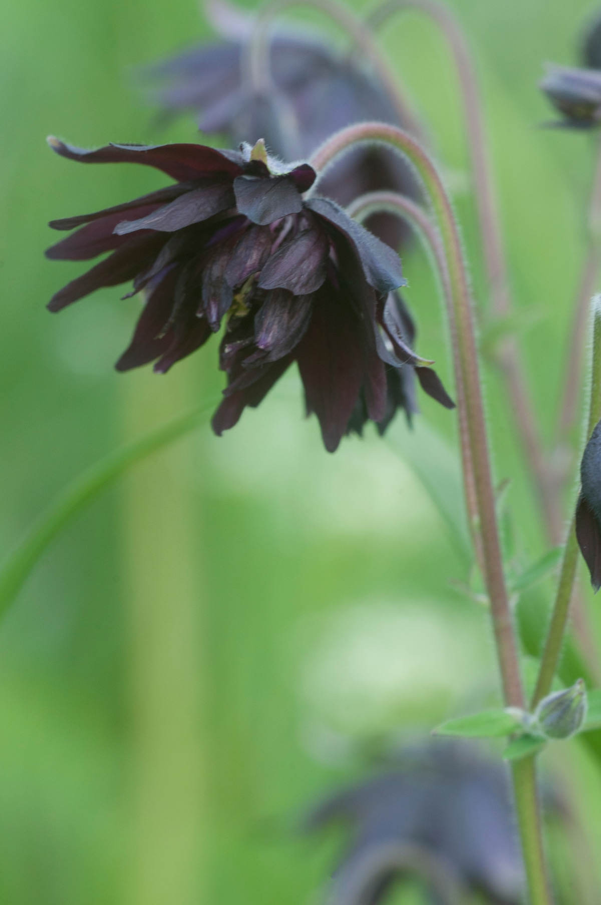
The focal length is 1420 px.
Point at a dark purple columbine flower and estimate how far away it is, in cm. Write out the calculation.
Location: (249, 280)
Endpoints: (53, 149), (452, 403)
Apparent span = sqrt((452 - 53)**2 + (403 - 149)**2) = 473 px
True span ~ 4.9 cm
Depth = focal length * true span / apparent span = 1420 * 4.9 / 473 = 14.7 cm
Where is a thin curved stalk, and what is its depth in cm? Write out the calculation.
Location: (441, 270)
Endpoints: (395, 194), (483, 571)
Apparent span = sqrt((483 - 395)**2 + (571 - 194)**2) = 387 px
True span ~ 4.4 cm
Depth = focal length * true span / apparent span = 1420 * 4.4 / 387 = 16.1 cm
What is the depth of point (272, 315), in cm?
14.4
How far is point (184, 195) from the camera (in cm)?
14.4
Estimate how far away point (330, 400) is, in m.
0.152
